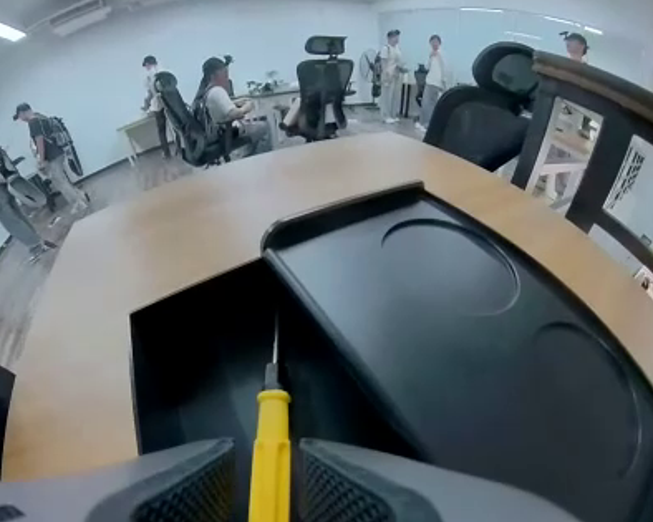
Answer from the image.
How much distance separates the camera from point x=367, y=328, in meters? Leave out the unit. 0.110
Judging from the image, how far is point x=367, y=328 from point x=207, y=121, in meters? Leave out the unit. 2.445
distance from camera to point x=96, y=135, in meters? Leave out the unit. 3.169
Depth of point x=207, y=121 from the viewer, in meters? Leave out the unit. 1.950
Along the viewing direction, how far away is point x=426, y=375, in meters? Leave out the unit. 0.093
